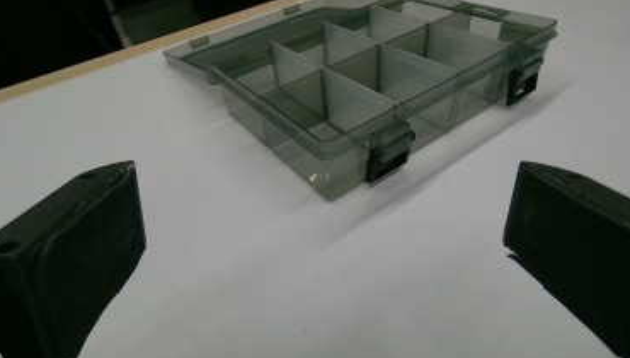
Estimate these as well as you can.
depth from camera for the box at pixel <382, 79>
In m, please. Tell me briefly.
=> Looks like 0.262 m.
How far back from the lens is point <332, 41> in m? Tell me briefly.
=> Estimated at 0.288 m.
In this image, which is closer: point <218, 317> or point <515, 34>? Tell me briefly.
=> It's point <218, 317>.
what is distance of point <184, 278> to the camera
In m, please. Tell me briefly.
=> Point <184, 278> sits about 0.171 m away.
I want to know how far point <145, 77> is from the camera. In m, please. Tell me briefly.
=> 0.339 m or so.
